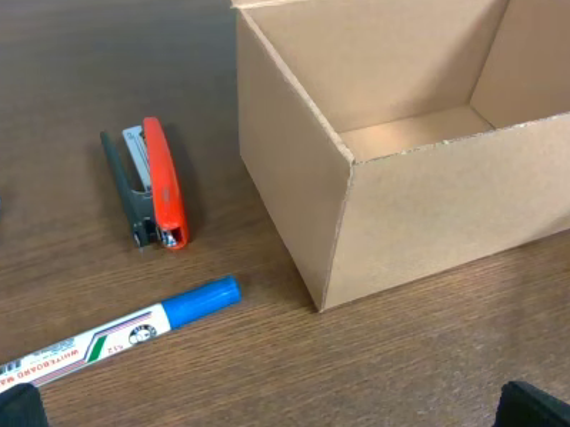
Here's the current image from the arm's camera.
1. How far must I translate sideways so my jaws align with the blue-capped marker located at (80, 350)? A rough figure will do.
Left: 9 cm.
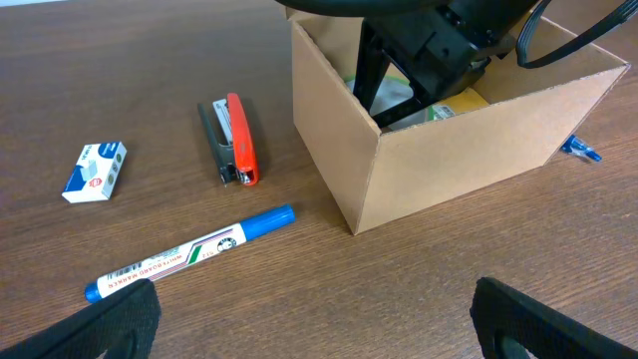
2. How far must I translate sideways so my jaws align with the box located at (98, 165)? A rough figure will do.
Left: 18 cm.
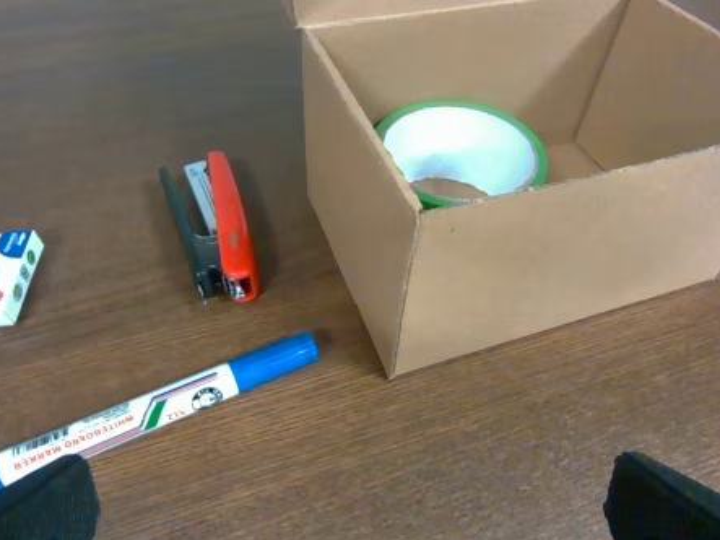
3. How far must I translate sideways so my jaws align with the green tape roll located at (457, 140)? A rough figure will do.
Right: 5 cm.
